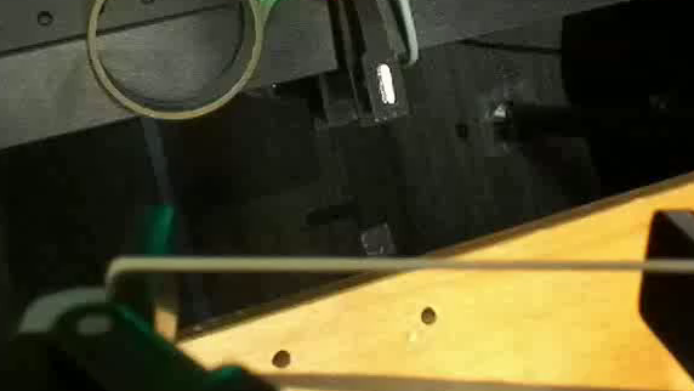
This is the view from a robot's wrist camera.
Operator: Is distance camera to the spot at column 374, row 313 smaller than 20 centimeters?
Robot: no
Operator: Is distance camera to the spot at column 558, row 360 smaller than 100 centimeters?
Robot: yes
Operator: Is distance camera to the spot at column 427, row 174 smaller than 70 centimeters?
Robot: no
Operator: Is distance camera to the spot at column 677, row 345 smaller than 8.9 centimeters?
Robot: no
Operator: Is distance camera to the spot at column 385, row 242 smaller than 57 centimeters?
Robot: no
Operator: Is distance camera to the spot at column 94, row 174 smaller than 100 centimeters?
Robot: no
